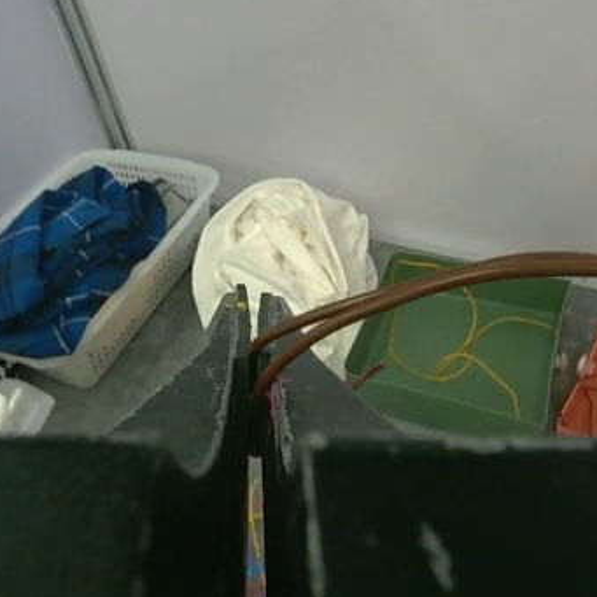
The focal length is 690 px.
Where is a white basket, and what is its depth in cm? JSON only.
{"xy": [130, 305], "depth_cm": 81.3}
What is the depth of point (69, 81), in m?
0.982
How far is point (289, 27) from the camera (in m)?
0.790
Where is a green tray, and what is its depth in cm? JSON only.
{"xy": [421, 331], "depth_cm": 77.7}
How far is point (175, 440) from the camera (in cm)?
7.5
